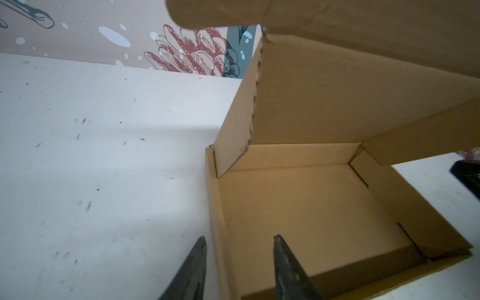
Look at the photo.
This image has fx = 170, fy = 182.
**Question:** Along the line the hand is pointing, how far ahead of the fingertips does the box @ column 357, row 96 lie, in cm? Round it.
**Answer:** 7 centimeters

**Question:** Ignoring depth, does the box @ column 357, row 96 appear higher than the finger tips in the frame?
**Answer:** Yes

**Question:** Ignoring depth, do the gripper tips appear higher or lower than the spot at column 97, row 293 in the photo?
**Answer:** Higher

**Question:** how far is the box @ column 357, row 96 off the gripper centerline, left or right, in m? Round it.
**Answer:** Right 0.09 meters

